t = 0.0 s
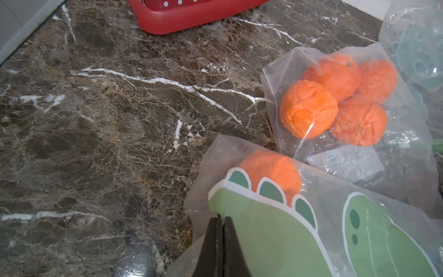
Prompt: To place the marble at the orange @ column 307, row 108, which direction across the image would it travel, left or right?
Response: Right

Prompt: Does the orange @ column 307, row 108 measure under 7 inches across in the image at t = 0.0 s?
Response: Yes

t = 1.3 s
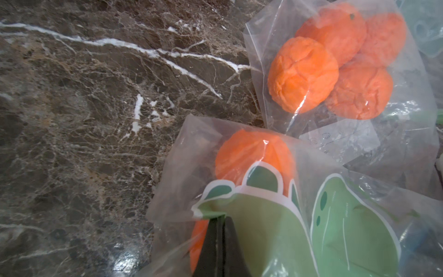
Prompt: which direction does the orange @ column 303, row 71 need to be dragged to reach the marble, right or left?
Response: Left

